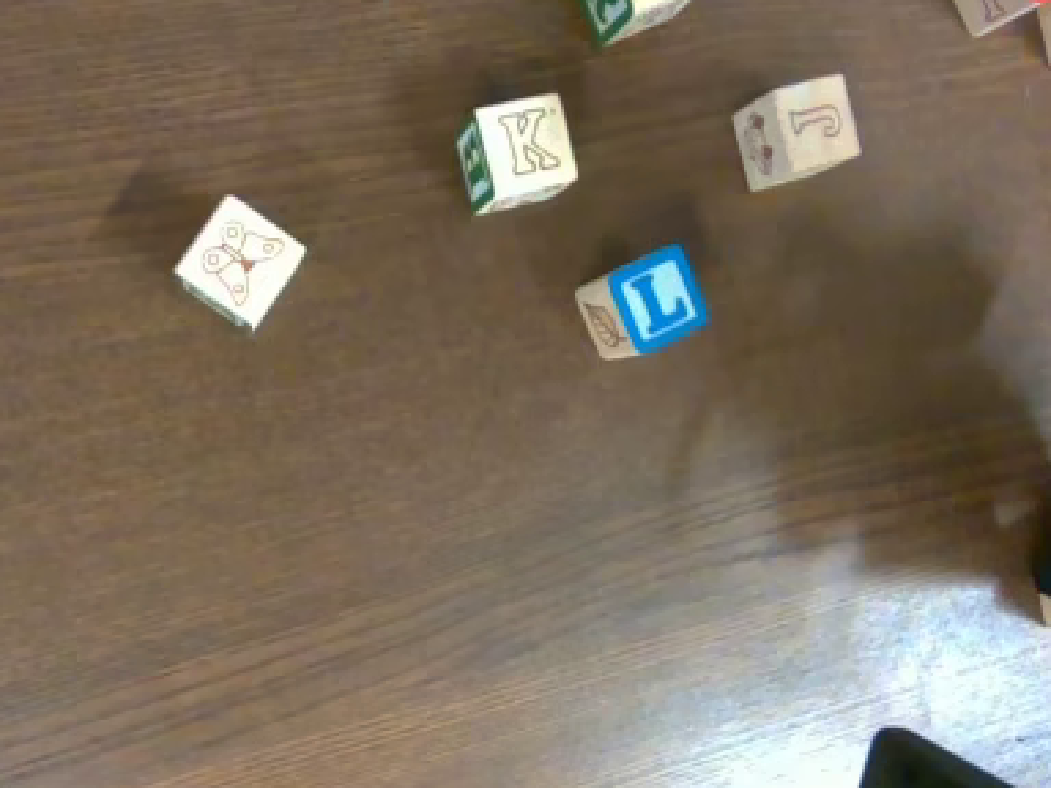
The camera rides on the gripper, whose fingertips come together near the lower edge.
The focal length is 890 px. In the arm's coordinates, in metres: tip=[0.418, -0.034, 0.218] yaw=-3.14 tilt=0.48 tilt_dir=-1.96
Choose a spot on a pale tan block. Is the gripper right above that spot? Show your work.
Pale tan block: pixel (795, 127)
Spot straight below the gripper: (302, 553)
Gap right in the picture ≈ 0.172 m
Gap up in the picture ≈ 0.156 m
Picture right, in the arm's axes = (cos(yaw), sin(yaw)) = (cos(-3.14), sin(-3.14)) = (-1.000, -0.002)
Picture up, in the arm's axes = (-sin(yaw), cos(yaw)) = (0.002, -1.000)
Move = gap right · picture right + gap up · picture up = 0.172 · (-1.000, -0.002) + 0.156 · (0.002, -1.000) = (-0.172, -0.156) m
New position = tip + move = (0.418, -0.034) + (-0.172, -0.156) = (0.246, -0.190) m
Length of the move = √((-0.172)² + (-0.156)²) = 0.232 m
Lined up (within 0.02 m)? 0.232 ≥ 0.02, so no
